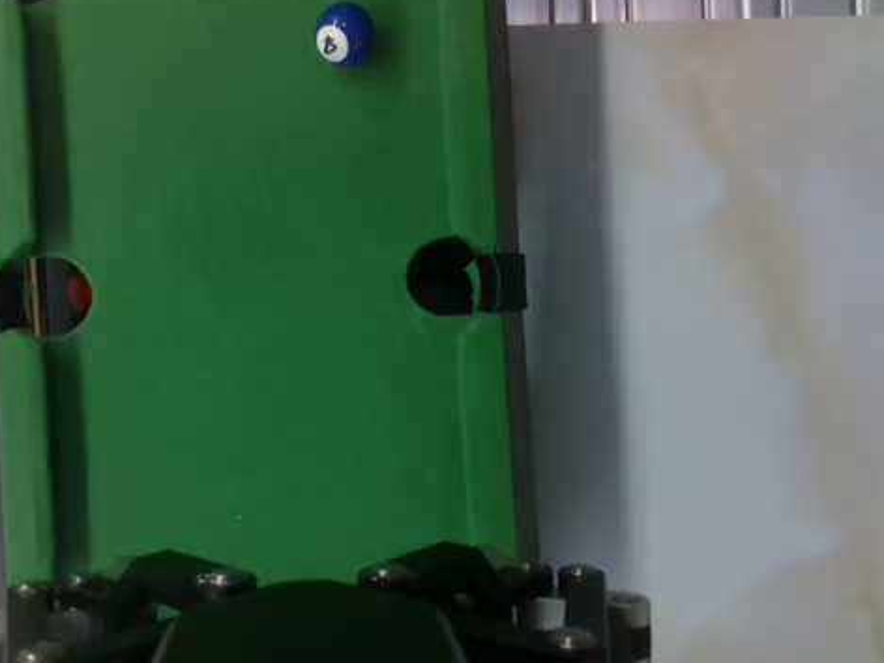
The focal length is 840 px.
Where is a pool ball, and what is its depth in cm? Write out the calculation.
Position in the image: (343, 27)
Opposite edges: (317, 33), (373, 33)
Size in the image = 373 - 317 = 56 px
Actual size: about 2.4 cm
Depth = focal length * actual size / size in the image = 840 * 2.4 / 56 = 36.0 cm
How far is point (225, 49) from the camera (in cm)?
36.8
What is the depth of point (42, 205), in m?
0.364
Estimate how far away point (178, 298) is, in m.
0.368
